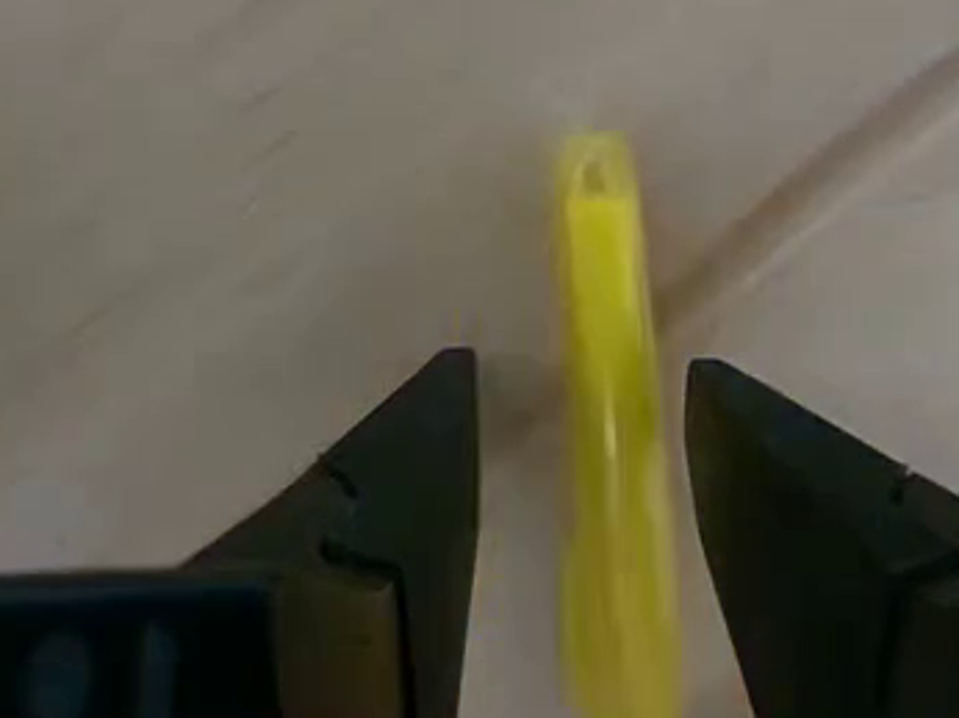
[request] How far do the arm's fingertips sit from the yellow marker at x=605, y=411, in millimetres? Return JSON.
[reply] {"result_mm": 3}
